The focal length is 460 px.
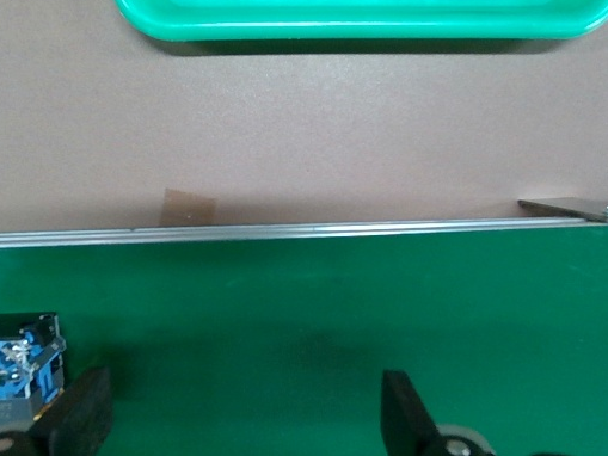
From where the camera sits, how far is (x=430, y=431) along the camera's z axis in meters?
0.117

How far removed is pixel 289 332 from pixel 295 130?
0.113 meters

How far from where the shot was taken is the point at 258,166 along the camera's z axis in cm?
25.8

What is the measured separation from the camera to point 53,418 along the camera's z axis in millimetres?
116

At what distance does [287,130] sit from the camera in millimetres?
255

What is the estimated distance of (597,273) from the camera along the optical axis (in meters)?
0.208

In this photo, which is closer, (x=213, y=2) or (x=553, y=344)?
(x=553, y=344)

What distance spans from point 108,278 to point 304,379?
0.313 feet

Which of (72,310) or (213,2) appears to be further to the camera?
(213,2)

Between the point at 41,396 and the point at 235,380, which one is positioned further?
the point at 235,380

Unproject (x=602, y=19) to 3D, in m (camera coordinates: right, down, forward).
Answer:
(0.148, -0.104, 0.232)

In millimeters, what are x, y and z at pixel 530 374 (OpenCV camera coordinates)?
(102, 66, 214)

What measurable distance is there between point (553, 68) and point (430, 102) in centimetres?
7.1

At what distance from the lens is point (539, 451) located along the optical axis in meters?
0.221

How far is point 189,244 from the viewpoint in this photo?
0.631 feet

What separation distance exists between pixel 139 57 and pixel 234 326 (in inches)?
6.03

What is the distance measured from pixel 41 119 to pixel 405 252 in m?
0.206

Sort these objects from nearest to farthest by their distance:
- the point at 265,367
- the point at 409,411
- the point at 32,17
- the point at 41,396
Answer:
the point at 409,411
the point at 41,396
the point at 265,367
the point at 32,17

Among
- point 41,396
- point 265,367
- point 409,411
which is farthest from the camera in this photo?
point 265,367

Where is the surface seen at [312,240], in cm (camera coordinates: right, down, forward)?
(0.3, 0.5, 19.6)

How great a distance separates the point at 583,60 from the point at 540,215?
0.296 ft

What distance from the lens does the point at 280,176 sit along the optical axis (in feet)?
0.851

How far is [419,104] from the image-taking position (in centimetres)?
25.8
